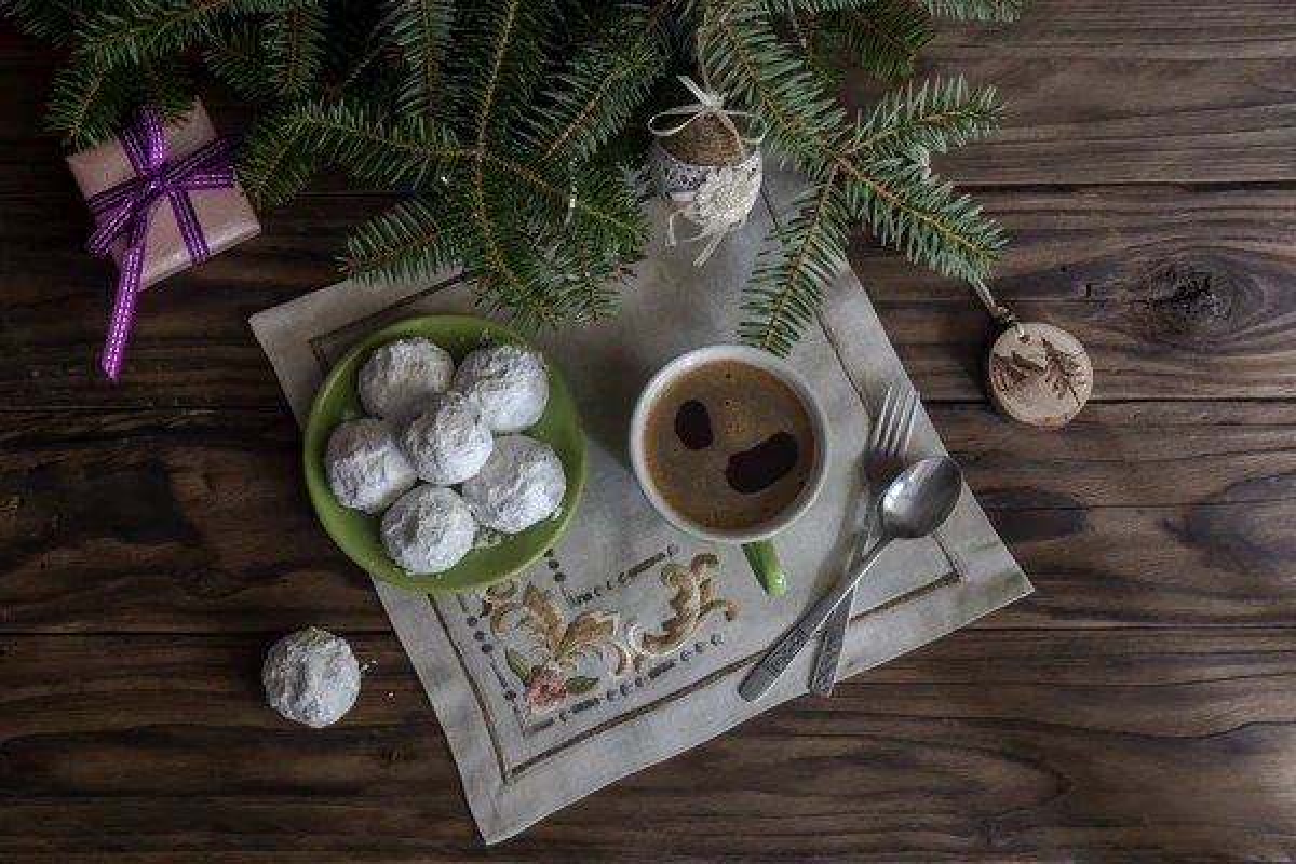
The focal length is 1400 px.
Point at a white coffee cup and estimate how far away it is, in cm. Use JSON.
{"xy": [759, 532], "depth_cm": 61.4}
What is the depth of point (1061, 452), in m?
0.662
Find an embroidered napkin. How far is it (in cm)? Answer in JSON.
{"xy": [629, 571], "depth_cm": 65.2}
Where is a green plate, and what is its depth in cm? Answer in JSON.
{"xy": [366, 525], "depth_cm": 62.8}
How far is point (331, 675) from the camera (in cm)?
62.5
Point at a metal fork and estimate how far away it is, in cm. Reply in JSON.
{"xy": [873, 489], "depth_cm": 65.2}
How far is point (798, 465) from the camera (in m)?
0.629
